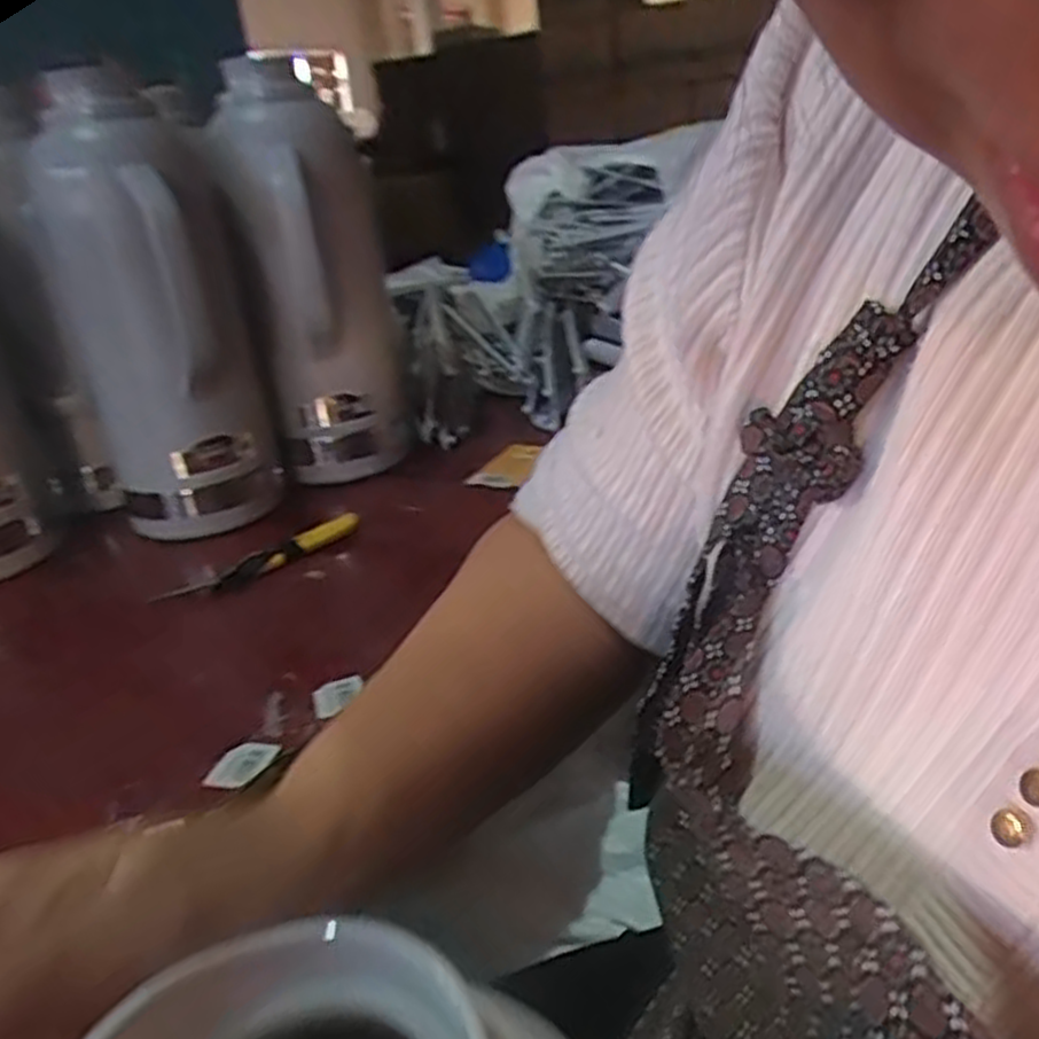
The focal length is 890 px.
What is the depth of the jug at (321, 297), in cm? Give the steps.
Endpoints: (249, 55), (363, 477)
Actual size ≈ 39.8 cm
Size in the image = √((363 - 249)² + (477 - 55)²) = 437 px
Distance = focal length · actual size / size in the image = 890 · 39.8 / 437 = 81.1 cm
